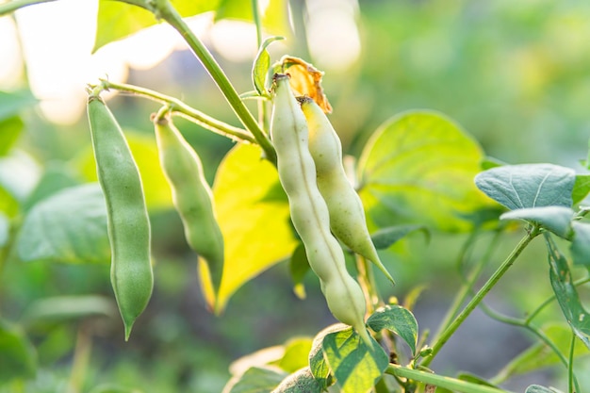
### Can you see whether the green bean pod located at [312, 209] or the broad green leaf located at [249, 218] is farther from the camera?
The broad green leaf lies farther out.

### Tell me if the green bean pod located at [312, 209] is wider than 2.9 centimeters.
no

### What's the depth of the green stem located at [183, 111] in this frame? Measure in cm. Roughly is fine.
Looks like 36 centimeters.

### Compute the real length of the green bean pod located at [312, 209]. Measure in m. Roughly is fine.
Somewhere around 0.10 meters.

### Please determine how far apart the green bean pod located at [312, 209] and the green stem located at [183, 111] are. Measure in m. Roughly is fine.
roughly 0.07 meters

